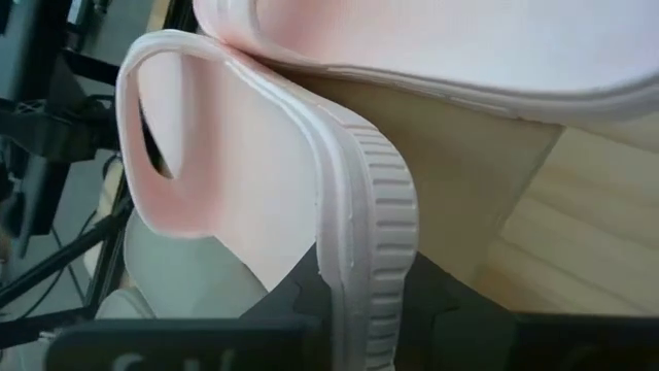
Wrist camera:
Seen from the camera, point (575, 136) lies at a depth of 229 millimeters.
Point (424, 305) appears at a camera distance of 68 millimeters.
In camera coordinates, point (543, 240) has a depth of 235 millimeters.
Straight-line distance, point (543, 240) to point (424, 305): 215 millimeters.
